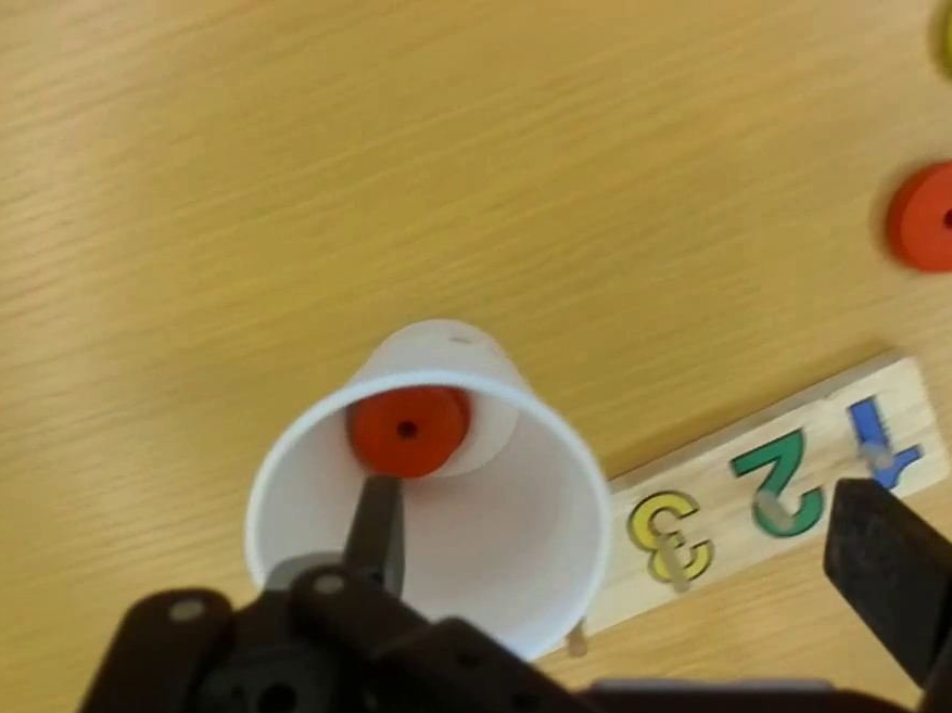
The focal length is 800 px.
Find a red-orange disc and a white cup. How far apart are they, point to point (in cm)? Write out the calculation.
Red-orange disc: at (946, 220), depth ≈ 27.5 cm
White cup: at (506, 513), depth ≈ 26.6 cm
Offset across the image ≈ 18.2 cm
Depth offset = 27.5 − 26.6 = 0.9 cm
Total distance = √(offset across the image² + depth offset²) = √(18.2² + 0.9²) = 18.2 cm
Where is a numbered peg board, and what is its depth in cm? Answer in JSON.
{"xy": [685, 508], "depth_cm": 30.3}
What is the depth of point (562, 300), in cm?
28.7
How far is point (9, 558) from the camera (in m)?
0.321
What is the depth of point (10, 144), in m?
0.265
